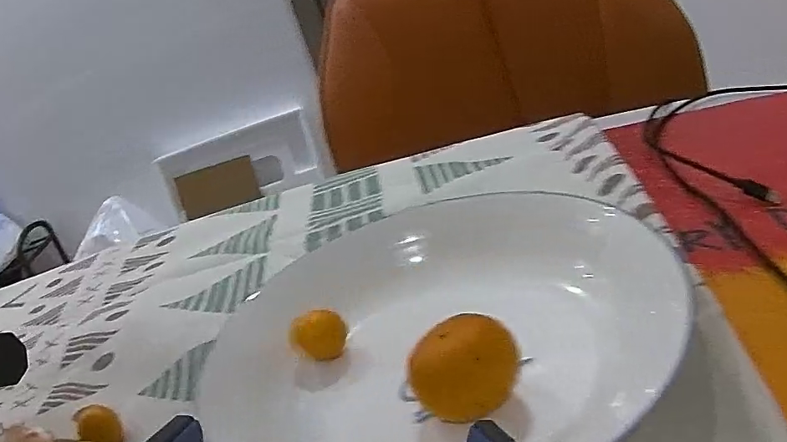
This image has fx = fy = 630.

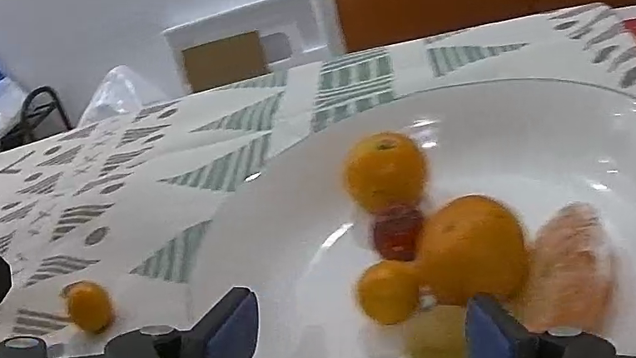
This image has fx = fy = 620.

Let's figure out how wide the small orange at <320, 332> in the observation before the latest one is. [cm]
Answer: Just about 2.9 centimetres.
